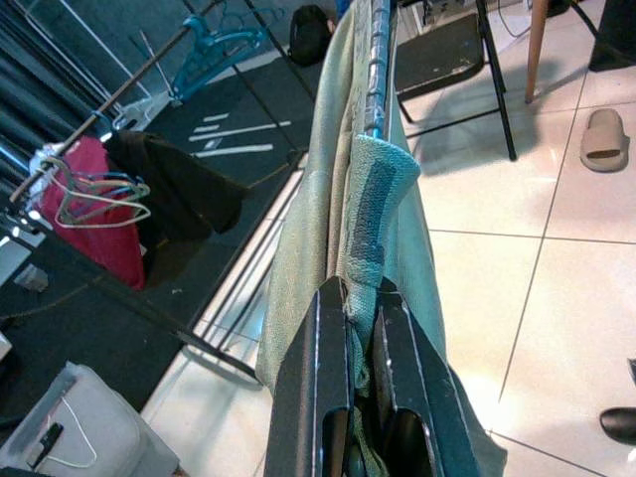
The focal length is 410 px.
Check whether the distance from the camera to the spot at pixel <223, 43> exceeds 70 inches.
No
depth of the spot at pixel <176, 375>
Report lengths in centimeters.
It's about 145.2 centimeters away.
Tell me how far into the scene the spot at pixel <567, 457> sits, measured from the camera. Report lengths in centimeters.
78.4 centimeters or so.
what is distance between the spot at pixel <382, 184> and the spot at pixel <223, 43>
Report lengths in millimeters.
My estimate is 1350 millimeters.
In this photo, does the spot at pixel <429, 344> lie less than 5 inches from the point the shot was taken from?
Yes
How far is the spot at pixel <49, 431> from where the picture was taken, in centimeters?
Approximately 104.6 centimeters.
